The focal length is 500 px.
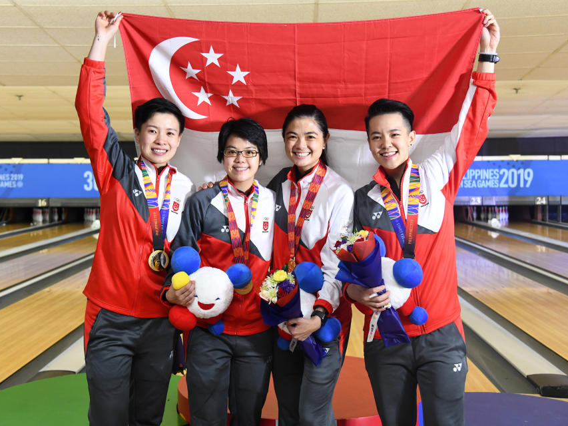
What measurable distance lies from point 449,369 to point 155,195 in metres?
1.18

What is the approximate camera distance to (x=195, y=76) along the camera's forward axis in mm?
2121

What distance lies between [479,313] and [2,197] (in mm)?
8669

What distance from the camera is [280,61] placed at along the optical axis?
6.91 ft

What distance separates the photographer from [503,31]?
161 inches

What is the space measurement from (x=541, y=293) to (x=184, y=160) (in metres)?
4.30

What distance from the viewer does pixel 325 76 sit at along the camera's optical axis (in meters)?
2.11

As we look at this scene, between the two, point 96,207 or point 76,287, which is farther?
point 96,207

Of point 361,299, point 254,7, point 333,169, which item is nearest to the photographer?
point 361,299

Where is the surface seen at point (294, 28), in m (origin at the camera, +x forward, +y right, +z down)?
(2.10, 0.04, -0.77)

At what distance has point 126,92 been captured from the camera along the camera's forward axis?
6396 mm

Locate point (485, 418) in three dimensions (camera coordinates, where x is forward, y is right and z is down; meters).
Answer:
(2.31, 0.92, 0.94)

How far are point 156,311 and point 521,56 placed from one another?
4.42 metres

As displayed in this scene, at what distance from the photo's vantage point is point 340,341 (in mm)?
1775

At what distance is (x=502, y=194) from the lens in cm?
880

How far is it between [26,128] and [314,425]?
9.32m

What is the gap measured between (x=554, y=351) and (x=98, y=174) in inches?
128

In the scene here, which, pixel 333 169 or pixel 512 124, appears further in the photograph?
pixel 512 124

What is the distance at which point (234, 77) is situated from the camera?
2.11 meters

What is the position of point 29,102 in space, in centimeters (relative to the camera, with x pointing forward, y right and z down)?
(692, -354, -153)

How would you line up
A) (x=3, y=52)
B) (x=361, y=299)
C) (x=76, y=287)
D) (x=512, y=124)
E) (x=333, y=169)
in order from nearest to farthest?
(x=361, y=299), (x=333, y=169), (x=3, y=52), (x=76, y=287), (x=512, y=124)

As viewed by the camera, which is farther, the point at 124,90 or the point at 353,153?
the point at 124,90

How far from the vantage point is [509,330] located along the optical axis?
404cm
